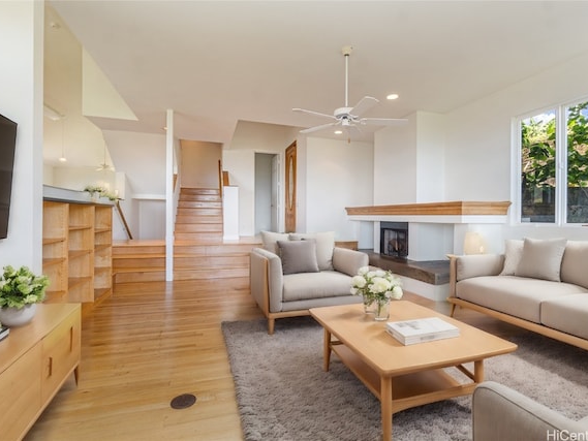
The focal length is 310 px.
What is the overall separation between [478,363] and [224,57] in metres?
3.43

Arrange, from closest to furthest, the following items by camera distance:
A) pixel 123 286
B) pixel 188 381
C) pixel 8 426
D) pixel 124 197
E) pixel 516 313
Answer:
pixel 8 426 < pixel 188 381 < pixel 516 313 < pixel 123 286 < pixel 124 197

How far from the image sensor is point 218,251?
17.8 ft

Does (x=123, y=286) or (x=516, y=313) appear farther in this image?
(x=123, y=286)

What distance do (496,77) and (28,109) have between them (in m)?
4.56

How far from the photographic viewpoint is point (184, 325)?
2974 millimetres

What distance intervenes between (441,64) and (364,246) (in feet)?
13.4

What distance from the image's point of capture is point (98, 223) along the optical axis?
4095 millimetres

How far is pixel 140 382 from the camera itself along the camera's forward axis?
1.99m

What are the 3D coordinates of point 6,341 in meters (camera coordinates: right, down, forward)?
(-1.31, 0.55, 1.43)

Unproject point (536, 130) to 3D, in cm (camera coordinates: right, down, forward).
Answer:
(295, -109, 365)

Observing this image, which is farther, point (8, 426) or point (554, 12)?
point (554, 12)

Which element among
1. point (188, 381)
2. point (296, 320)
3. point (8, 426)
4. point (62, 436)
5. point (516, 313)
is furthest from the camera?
point (296, 320)

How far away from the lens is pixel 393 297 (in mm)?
1943

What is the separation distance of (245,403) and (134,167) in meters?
6.36

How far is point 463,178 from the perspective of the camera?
4.59 m

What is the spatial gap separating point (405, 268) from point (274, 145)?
5.18m

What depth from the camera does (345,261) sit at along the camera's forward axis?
3306 millimetres

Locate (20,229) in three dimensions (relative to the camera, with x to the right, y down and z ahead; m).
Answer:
(-1.71, 0.06, 1.95)

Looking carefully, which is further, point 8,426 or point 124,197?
point 124,197

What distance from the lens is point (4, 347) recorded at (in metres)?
1.37

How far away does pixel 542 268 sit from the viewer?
9.15 ft

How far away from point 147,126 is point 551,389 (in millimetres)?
6345
